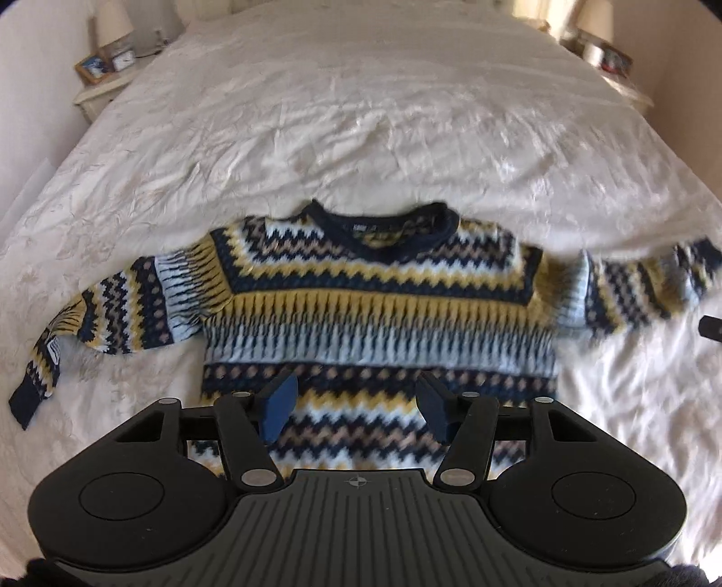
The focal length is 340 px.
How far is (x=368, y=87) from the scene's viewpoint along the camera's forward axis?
639 millimetres

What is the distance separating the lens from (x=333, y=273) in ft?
1.26

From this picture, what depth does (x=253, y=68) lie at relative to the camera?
70.7 cm

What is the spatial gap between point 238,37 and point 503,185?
1.05m

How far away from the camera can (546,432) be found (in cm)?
7.3

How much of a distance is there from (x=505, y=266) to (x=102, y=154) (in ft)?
2.70

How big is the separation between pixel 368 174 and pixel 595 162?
50.0 cm

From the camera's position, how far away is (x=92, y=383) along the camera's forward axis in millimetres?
315

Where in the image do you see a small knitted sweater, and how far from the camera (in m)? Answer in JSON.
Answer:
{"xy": [374, 297], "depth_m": 0.374}

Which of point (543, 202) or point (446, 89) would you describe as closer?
point (543, 202)

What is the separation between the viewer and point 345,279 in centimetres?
38.2

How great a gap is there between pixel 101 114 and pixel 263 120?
57.5 centimetres

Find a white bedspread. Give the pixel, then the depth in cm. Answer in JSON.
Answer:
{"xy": [361, 112], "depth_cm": 57.6}

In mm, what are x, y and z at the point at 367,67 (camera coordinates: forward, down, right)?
(696, -594, 26)

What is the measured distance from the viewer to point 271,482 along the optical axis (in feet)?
0.20

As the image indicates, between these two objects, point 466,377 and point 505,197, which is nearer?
point 466,377

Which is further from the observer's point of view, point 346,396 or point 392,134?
point 392,134

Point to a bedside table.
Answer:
(101, 85)

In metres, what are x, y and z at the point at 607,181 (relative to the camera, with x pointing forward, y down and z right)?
(0.499, -0.244, 0.500)

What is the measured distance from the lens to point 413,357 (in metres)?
0.35
